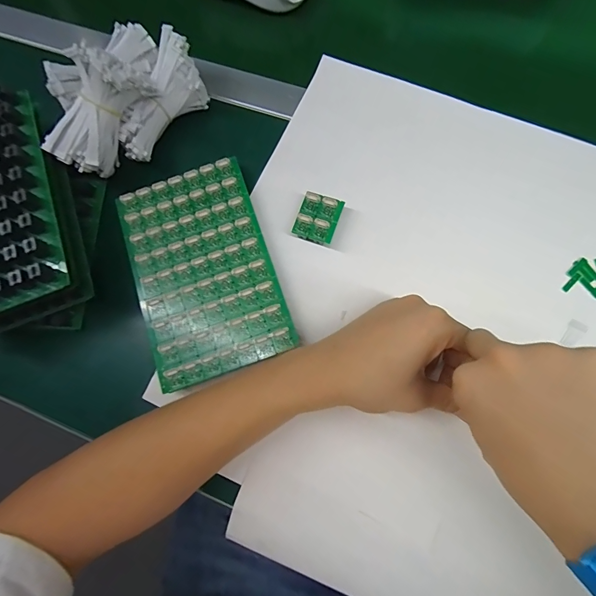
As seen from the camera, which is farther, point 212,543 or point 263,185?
point 212,543

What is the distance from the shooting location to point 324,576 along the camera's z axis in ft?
1.01

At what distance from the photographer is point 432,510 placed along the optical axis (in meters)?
0.31

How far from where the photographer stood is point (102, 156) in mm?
334

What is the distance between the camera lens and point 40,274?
285 mm

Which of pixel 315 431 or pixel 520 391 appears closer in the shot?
pixel 520 391

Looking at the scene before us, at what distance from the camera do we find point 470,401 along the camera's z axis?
0.21 meters

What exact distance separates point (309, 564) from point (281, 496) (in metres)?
0.06

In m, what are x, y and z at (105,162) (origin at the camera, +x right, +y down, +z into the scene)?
(-0.175, -0.124, 0.343)

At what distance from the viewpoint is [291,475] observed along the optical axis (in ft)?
1.02

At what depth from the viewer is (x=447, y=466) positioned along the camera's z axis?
311 millimetres

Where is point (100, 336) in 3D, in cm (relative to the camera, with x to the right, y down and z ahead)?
(-18.2, 3.5, 35.2)

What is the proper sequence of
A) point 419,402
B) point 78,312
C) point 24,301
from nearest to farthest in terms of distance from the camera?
1. point 419,402
2. point 24,301
3. point 78,312

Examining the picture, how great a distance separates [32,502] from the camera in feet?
0.88

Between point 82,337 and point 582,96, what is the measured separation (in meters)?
1.17

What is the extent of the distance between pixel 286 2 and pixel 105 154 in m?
0.25

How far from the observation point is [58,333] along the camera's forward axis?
351mm

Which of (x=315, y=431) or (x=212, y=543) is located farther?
(x=212, y=543)

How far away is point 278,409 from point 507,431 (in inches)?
5.45

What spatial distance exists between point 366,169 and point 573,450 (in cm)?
29.8

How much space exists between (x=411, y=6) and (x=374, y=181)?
249mm

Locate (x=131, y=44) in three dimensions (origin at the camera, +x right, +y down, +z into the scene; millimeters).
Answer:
(-158, -241, 356)

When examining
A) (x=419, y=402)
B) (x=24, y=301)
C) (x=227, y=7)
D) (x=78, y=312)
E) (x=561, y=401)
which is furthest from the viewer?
(x=227, y=7)
